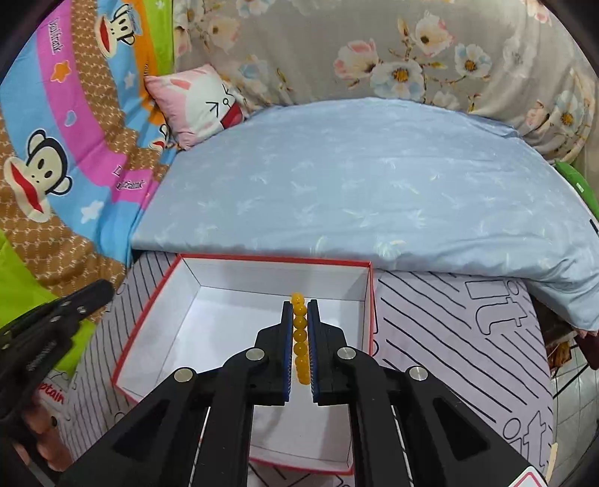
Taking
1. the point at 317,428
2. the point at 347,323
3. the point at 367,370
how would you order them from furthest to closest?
the point at 347,323 > the point at 317,428 > the point at 367,370

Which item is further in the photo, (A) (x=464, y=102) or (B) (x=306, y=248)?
(A) (x=464, y=102)

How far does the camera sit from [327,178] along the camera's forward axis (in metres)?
0.400

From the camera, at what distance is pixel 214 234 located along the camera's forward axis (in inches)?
13.03

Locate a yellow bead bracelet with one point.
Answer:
(300, 337)

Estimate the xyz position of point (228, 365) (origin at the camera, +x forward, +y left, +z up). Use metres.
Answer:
(0.074, 0.026, -0.041)

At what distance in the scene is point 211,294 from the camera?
0.965ft

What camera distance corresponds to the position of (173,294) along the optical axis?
25.4cm

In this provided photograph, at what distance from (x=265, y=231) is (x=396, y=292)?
0.618 feet

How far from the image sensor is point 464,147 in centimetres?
48.3

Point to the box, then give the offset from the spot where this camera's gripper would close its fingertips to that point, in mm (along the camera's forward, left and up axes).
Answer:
[157, 311], offset (98, 167, -32)

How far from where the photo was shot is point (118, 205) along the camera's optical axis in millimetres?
403

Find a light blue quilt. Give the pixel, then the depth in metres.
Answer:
[356,195], 0.351 metres

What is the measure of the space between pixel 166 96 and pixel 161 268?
2.201 feet

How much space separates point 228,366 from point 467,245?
30.3 centimetres

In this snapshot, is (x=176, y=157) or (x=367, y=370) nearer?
(x=367, y=370)

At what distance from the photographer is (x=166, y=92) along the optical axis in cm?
57.5

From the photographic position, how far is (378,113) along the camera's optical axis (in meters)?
0.687

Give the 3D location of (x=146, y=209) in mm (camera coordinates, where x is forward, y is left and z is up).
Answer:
(434, 348, 97)

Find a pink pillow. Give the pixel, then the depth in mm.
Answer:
(198, 109), 667 mm

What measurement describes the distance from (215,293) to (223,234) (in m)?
0.088
